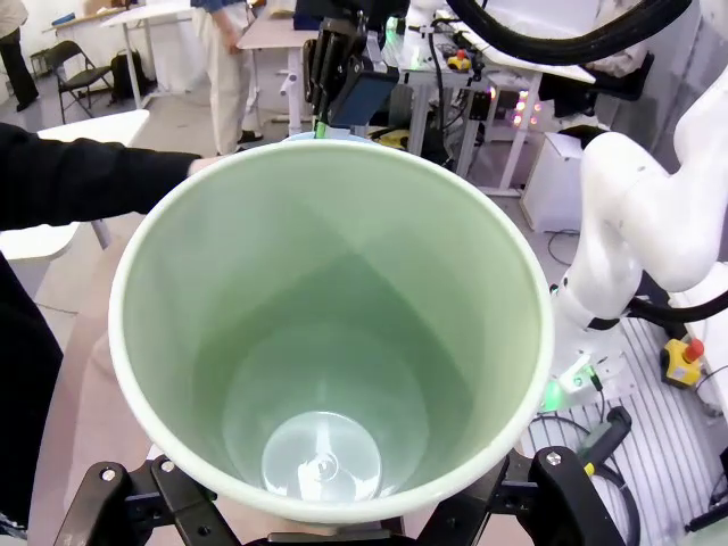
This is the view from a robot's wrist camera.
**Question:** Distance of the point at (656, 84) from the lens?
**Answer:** 93.2in

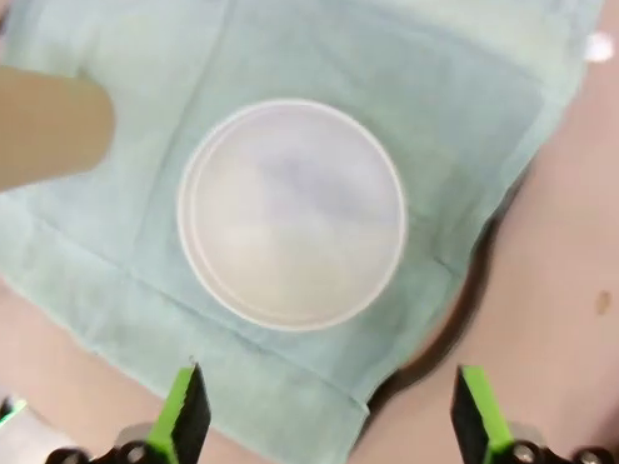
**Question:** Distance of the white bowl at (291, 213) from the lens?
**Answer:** 10.2in

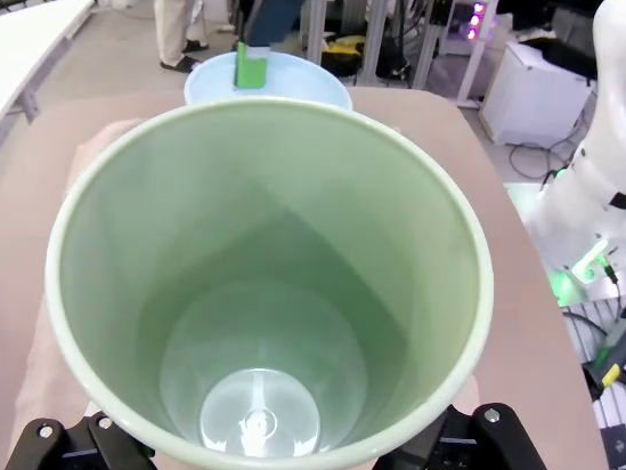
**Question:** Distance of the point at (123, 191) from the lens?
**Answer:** 4.0in

